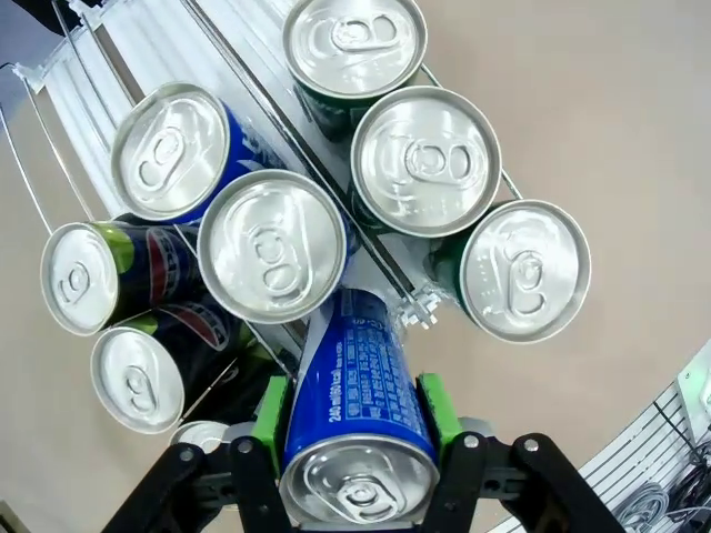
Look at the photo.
what depth is the blue can at (x=353, y=389) at
Use centimetres.
11.7
Quick one: point (x=480, y=510) nearer the lens than point (x=494, y=60)?
No.
Is point (x=147, y=244) less than 26 centimeters from the camera?
Yes.
Please estimate how far point (x=594, y=500) lies from the blue can at (x=353, y=389). Use centimetres.
7.6
